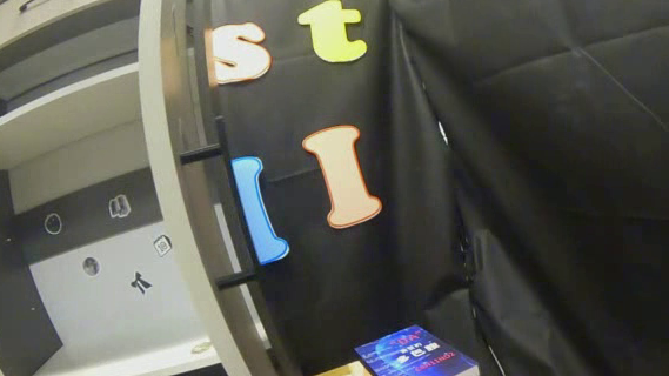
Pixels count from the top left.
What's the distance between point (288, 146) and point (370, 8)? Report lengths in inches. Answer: 25.2 inches.
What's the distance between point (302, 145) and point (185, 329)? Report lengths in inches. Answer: 24.3 inches.
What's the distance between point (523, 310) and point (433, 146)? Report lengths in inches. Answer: 24.9 inches.
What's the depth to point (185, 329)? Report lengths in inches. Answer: 26.1 inches.
